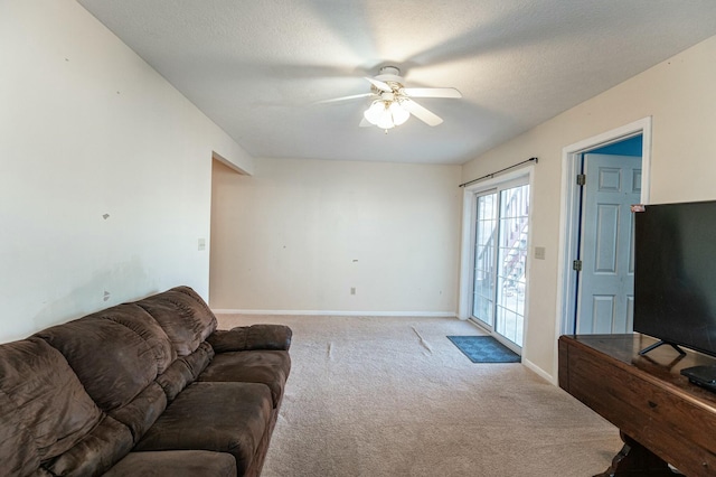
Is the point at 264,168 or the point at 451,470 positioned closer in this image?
the point at 451,470

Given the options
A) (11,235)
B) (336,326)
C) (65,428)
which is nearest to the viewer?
(65,428)

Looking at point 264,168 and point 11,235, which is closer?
point 11,235

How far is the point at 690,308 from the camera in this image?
1457 millimetres

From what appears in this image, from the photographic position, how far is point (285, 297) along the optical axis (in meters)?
5.11

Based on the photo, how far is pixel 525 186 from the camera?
3.73 meters

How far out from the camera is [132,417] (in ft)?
4.56

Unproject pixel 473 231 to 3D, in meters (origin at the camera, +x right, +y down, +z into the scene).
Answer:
(1.84, -0.12, 5.15)

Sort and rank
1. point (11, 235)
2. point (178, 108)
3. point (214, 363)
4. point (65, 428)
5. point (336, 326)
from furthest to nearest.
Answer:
point (336, 326), point (178, 108), point (214, 363), point (11, 235), point (65, 428)

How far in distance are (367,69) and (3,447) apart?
7.82ft

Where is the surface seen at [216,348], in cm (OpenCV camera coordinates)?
(-103, 81, 237)

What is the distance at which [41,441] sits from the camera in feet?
3.43

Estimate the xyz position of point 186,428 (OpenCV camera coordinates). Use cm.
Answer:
(-75, 83, 142)

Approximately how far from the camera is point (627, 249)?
2869 mm

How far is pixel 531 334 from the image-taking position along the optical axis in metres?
3.28

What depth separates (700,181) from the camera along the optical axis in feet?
5.80

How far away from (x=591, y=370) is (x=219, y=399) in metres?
1.89

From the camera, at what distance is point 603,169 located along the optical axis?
2822mm

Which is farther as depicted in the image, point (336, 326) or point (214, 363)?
point (336, 326)

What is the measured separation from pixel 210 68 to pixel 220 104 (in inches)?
26.4

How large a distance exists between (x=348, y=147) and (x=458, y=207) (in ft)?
7.06

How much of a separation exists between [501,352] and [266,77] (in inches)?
144

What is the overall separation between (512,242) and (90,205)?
404 cm
